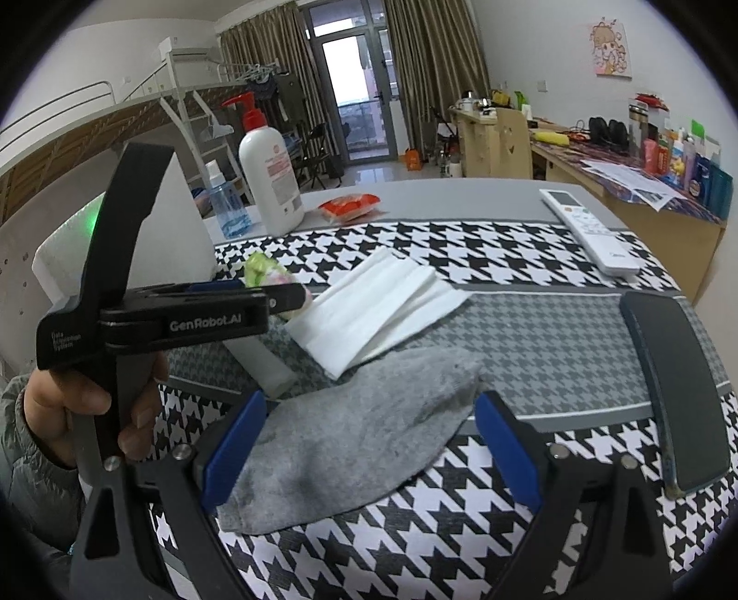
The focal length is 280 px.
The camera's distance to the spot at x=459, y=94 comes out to 2548mm.
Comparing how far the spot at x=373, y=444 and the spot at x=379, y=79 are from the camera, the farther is the spot at x=379, y=79.
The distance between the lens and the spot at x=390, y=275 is 224mm.
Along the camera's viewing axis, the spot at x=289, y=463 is 128mm out.
